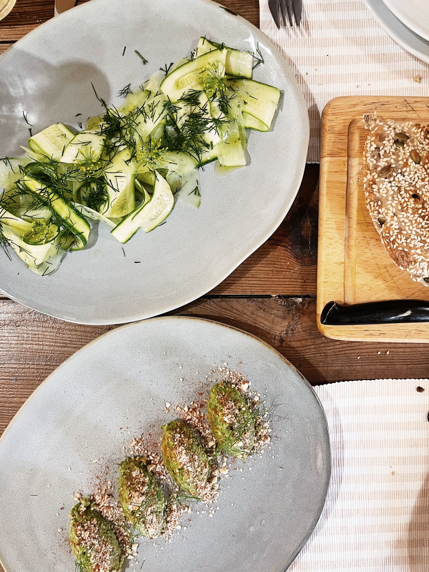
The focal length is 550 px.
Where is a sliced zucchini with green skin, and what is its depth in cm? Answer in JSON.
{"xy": [60, 210], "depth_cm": 44.1}
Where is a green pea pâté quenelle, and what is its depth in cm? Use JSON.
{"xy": [141, 497], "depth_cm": 45.6}
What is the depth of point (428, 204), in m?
0.428
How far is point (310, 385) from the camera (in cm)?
47.0
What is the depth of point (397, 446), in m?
0.484
